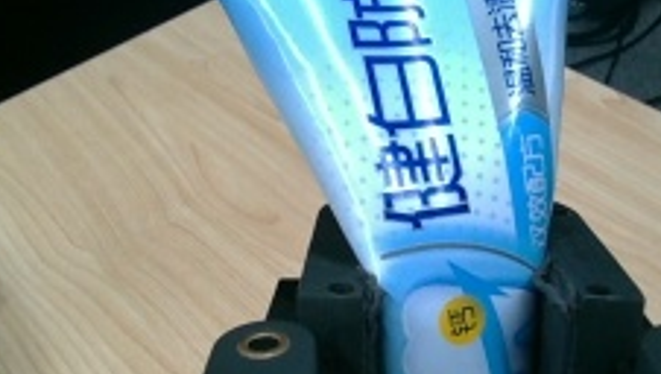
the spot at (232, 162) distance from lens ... 42.0 centimetres
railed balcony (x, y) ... railed balcony not found
